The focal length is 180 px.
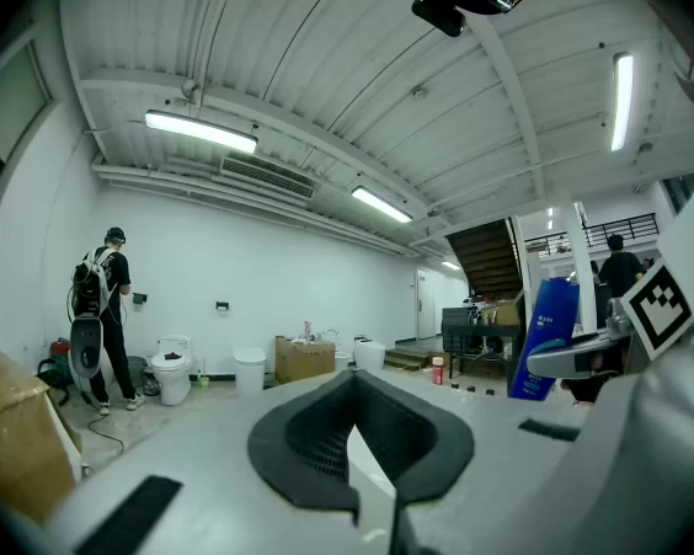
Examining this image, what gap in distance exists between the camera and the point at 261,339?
255.6 cm

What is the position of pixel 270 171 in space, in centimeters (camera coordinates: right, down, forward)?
(-99.0, -136.0, 209.6)

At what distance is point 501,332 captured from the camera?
2.04 m

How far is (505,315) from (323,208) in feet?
11.71

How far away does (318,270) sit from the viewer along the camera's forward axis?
3.30 meters

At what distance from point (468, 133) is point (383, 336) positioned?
391.0 centimetres

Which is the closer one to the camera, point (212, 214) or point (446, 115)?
point (446, 115)

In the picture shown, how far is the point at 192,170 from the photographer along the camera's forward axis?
1.87 metres

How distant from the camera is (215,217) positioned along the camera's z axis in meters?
2.40

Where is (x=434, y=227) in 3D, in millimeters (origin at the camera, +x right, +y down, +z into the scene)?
(1927, -1110, 3761)

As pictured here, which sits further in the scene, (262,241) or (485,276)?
(485,276)

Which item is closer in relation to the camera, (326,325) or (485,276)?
(326,325)

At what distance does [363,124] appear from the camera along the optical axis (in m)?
1.59

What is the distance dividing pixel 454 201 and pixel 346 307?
108.88 inches

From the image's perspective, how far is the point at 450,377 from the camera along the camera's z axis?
2.48 m

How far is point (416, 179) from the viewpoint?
238.5cm

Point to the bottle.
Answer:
(543,335)

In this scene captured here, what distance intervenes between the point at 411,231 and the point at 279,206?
9.557ft
